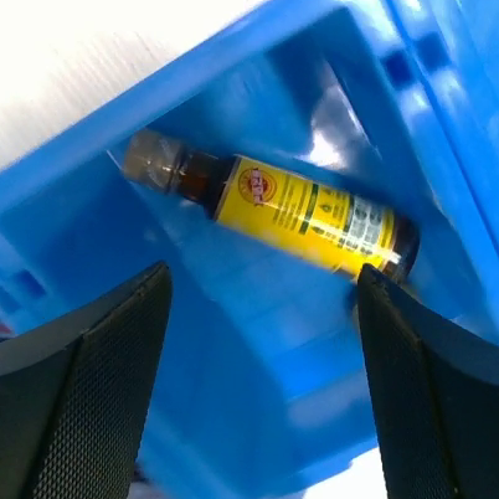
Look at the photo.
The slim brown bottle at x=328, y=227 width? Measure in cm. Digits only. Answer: 3.5
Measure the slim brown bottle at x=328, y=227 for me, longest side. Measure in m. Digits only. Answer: 0.148
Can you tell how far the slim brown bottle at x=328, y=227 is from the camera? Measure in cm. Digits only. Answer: 23.1
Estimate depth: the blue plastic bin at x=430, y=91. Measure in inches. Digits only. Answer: 5.7
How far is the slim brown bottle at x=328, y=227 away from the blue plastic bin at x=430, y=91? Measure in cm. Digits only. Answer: 9.8
